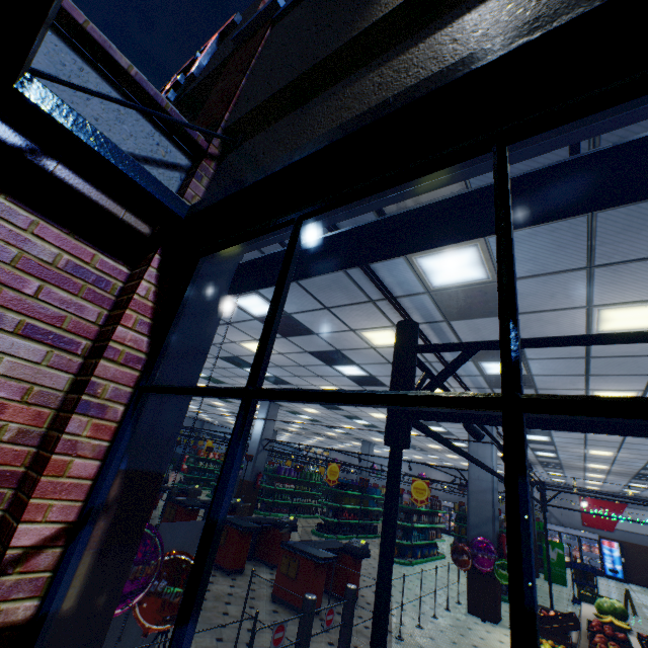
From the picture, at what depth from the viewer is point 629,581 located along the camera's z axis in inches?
781

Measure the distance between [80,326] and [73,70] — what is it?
5.69 feet

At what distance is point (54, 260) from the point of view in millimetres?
2086

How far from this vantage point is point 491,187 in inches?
63.7

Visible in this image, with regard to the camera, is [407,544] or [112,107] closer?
[112,107]

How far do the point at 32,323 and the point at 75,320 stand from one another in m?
0.22

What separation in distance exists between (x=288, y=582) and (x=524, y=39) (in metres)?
8.17

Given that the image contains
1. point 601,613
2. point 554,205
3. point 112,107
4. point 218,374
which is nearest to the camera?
point 554,205

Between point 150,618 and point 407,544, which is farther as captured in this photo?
point 407,544

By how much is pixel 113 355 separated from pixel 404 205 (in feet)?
9.29

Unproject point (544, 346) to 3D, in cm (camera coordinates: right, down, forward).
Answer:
(119, 12, 175)

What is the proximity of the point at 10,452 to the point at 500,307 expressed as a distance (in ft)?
8.52

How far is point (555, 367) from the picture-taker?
5977 millimetres

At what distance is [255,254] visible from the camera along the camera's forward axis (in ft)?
14.9

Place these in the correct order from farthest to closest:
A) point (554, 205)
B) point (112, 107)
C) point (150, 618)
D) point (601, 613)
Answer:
point (601, 613), point (150, 618), point (112, 107), point (554, 205)

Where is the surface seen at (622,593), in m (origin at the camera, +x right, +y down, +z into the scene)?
(14.39, 13.02, 15.63)

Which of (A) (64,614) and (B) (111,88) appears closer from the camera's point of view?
(A) (64,614)

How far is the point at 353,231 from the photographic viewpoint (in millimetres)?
2074

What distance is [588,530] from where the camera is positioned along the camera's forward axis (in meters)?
21.8

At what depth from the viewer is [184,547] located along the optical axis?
12.1 ft

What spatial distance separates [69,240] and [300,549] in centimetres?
683

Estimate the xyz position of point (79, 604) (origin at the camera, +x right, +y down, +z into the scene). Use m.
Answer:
(-1.38, 1.58, 1.82)

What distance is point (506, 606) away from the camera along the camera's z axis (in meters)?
9.40
